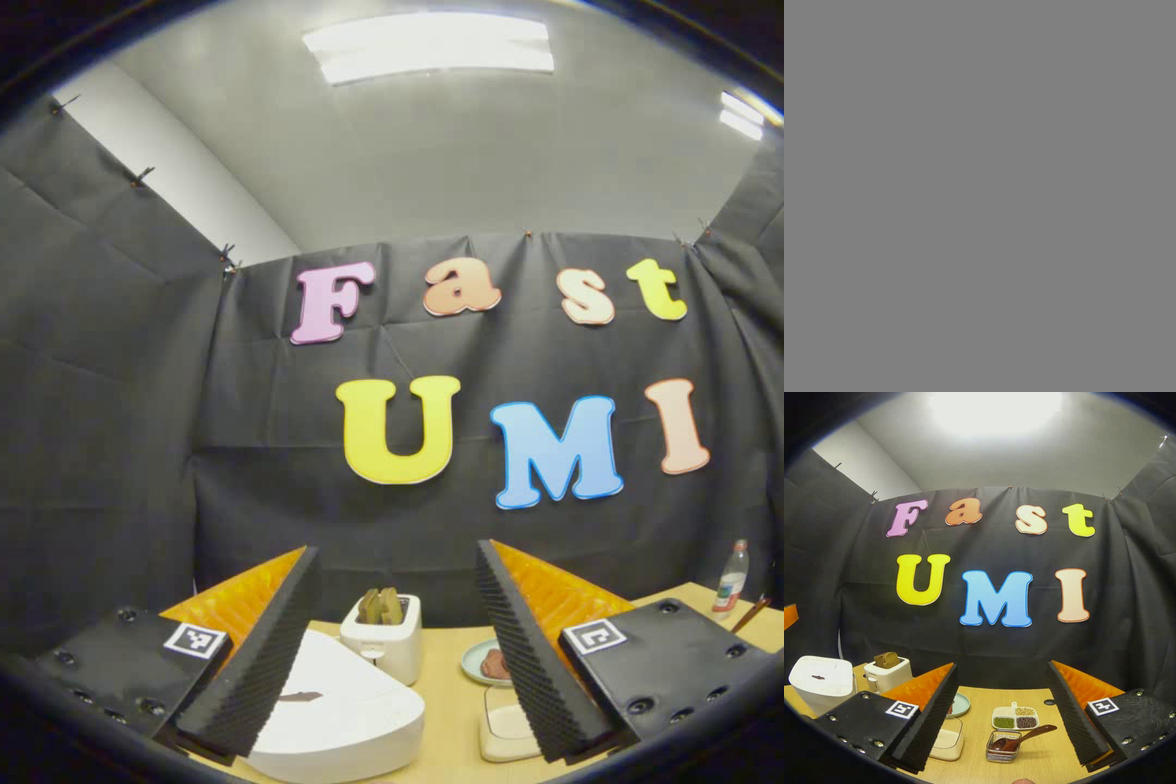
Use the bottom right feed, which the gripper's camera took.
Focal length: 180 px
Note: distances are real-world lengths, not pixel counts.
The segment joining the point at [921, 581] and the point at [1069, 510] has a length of 974 mm.
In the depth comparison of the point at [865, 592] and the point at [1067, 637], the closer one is the point at [1067, 637].
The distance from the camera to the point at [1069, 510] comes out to 852 mm.
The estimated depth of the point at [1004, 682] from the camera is 721 mm.
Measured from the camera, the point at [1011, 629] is 775 mm away.
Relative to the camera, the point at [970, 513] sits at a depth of 950 mm.
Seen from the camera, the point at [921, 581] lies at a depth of 893 mm.
